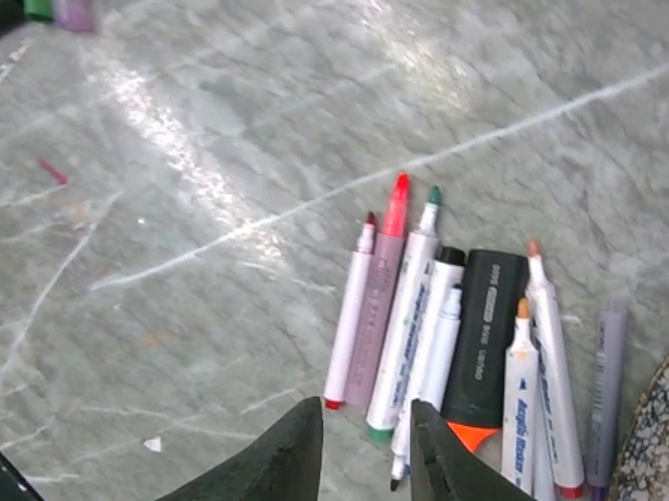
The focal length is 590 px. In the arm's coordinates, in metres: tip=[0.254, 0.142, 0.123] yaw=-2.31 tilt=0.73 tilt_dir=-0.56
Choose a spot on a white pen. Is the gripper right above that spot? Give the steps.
White pen: at (334, 389)
Going straight down, the gripper lands at: (412, 345)
Error right in the picture: about -0.035 m
Error up in the picture: about -0.021 m
Picture right, in the arm's axes = (cos(yaw), sin(yaw)) = (cos(-2.31), sin(-2.31)) = (-0.674, -0.739)
Picture up, in the arm's axes = (-sin(yaw), cos(yaw)) = (0.739, -0.674)
Move = error right * picture right + error up * picture up = -0.035 * (-0.674, -0.739) + (-0.021) * (0.739, -0.674) = (0.008, 0.040) m
Goal = tip + move = (0.254, 0.142) + (0.008, 0.040) = (0.262, 0.182) m
Length of the move = sqrt(0.008^2 + 0.040^2) = 0.041 m
Lined up (within 0.02 m)? 0.041 >= 0.02, so no
